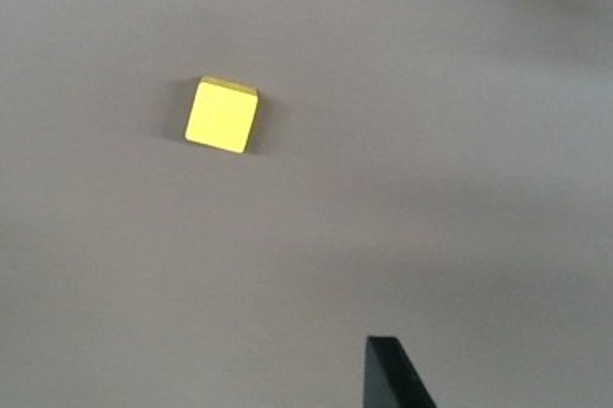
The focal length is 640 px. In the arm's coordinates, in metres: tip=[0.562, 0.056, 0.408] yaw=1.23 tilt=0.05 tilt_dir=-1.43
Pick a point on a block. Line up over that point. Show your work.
Block: at (222, 114)
Going straight down, the gripper lands at: (227, 131)
Error right in the image ≈ -0.004 m
Error up in the image ≈ 0.014 m
Image right, in the arm's axes = (cos(yaw), sin(yaw)) = (cos(1.23), sin(1.23)) = (0.334, 0.942)
Image up, in the arm's axes = (-sin(yaw), cos(yaw)) = (-0.942, 0.334)
Move = error right × image right + error up × image up = -0.004 × (0.334, 0.942) + 0.014 × (-0.942, 0.334) = (-0.015, 0.001) m
Target = tip + move = (0.562, 0.056) + (-0.015, 0.001) = (0.547, 0.057) m
Distance to move = √((-0.015)² + 0.001²) = 0.015 m
Lined up before the move (within 0.02 m)? 0.015 < 0.02, so yes
